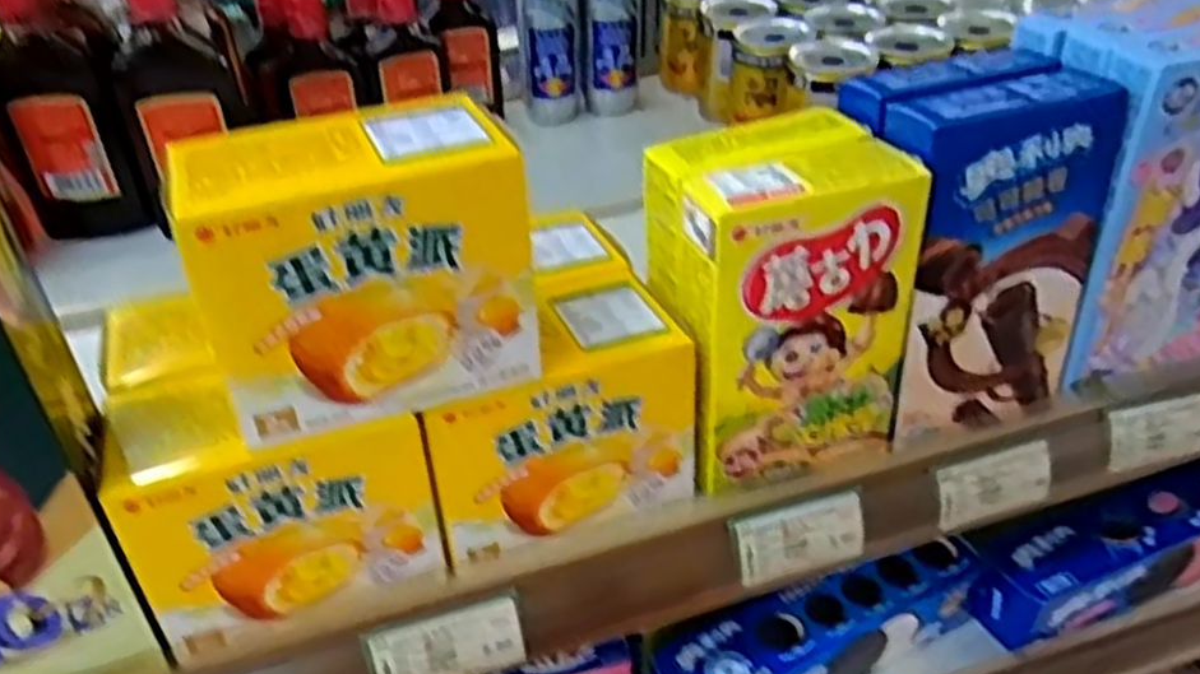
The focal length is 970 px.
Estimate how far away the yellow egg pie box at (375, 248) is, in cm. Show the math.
Opposite edges: (185, 279), (530, 200)
Actual span ~ 12.2 cm
Apparent span = sqrt((530 - 185)**2 + (279 - 200)**2) = 354 px
Depth = focal length * actual span / apparent span = 970 * 12.2 / 354 = 33.4 cm
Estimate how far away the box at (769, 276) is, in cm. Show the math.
Opposite edges: (788, 113), (788, 478)
Actual span ~ 15.5 cm
Apparent span = 478 - 113 = 365 px
Depth = focal length * actual span / apparent span = 970 * 15.5 / 365 = 41.2 cm
